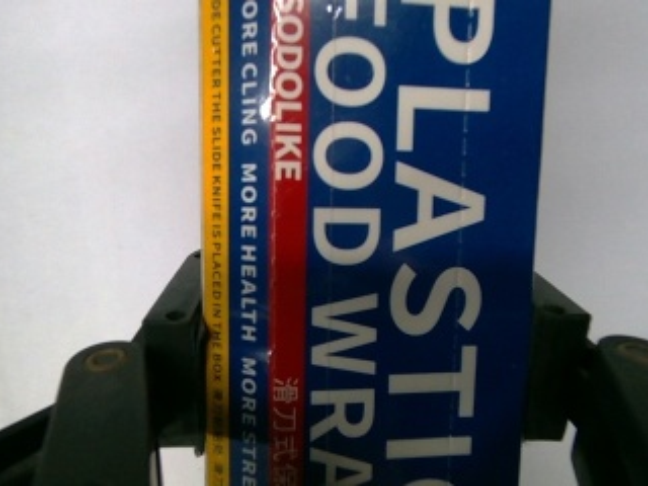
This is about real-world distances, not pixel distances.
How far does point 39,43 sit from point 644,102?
0.871ft

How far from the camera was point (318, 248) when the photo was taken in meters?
0.07

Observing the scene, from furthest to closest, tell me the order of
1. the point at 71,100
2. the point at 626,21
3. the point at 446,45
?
the point at 71,100 → the point at 626,21 → the point at 446,45

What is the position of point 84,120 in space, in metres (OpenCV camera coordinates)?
(-0.113, -0.058, 0.202)

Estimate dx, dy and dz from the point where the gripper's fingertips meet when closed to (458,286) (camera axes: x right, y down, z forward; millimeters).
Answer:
(16, 0, -42)

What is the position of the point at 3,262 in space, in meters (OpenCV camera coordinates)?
(-0.159, 0.010, 0.211)

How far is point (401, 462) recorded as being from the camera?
0.07 m

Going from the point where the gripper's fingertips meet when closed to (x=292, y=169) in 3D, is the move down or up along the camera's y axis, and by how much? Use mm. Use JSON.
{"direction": "up", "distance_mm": 18}

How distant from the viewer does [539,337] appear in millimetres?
74

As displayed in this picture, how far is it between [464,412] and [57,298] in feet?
0.67

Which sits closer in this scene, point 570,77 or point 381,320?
point 381,320

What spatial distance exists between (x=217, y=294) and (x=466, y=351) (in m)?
0.04

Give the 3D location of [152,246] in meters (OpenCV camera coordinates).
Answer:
(-0.080, 0.001, 0.202)

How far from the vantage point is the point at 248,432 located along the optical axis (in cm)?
7.3

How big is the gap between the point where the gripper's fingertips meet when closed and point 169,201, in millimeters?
118

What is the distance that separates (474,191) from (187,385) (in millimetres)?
55

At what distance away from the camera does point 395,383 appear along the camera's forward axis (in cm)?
7.2

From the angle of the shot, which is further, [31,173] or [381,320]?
[31,173]

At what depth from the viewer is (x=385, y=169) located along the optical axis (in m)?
0.07

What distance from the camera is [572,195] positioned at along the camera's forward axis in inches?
7.22

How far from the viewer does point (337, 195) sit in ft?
0.22

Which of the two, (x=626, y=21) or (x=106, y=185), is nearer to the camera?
(x=626, y=21)

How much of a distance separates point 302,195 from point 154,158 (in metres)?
0.15

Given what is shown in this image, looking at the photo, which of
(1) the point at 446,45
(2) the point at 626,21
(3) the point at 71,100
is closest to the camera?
(1) the point at 446,45

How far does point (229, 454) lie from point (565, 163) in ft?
0.56

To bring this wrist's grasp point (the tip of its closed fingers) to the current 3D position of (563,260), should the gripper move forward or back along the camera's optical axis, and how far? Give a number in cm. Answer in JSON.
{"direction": "forward", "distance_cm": 7.4}

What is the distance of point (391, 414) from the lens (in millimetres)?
73
